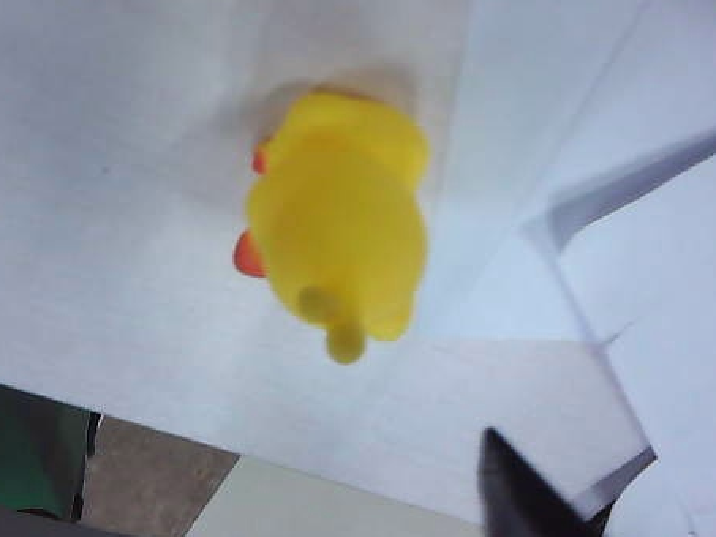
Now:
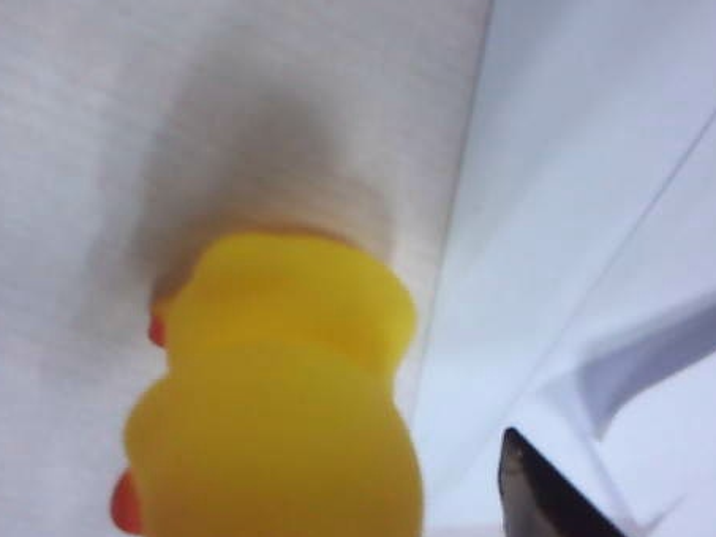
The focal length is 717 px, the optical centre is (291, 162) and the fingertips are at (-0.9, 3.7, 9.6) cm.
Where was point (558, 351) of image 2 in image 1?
[534, 196]
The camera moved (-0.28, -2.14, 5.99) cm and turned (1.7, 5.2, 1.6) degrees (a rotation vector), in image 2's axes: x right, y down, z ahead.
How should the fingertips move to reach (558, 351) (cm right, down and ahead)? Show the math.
Same point in image 1: (534, 196)
Lens distortion: small
With the camera's turn undone = (534, 196) rotated by (-1.7, -5.2, -1.6) degrees = (465, 210)
Disparity in y = 210 - 351 = -141 px
Pixels from centre = 210 - 162 = 48 px
Depth = (focal length × move down - pixels from centre × move ahead) / disparity = (717 × (-2.14) - 48 × 5.99) / (-141) = (-1534.38 - 287.52) / (-141) = -1821.9 / (-141) = 12.9 cm
Right of the camera = (x - centre x) × depth / focal length = (558 - 291) × 12.9 / 717 = 4.8 cm
Down from the camera = (y - centre y) × depth / focal length = (351 - 162) × 12.9 / 717 = 3.4 cm
Offset = (right, down, depth) - fingertips = (4.8, 3.4, 12.9) - (-0.9, 3.7, 9.6) = (5.7, -0.3, 3.3) cm
Between the fingers? no
